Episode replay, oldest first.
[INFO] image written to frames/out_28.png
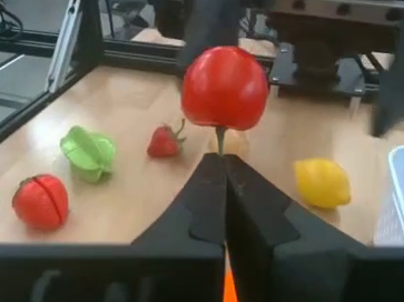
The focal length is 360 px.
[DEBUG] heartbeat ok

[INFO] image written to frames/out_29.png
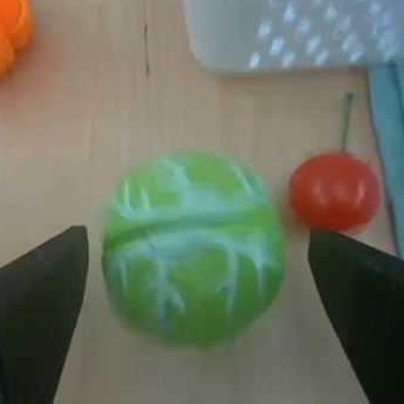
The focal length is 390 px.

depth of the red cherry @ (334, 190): 4.4 inches
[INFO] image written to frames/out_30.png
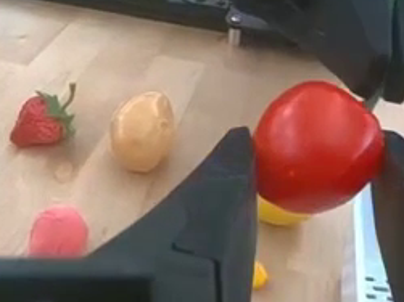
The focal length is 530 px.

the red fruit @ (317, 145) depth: 3.6 inches
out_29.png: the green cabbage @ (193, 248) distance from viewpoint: 3.5 inches
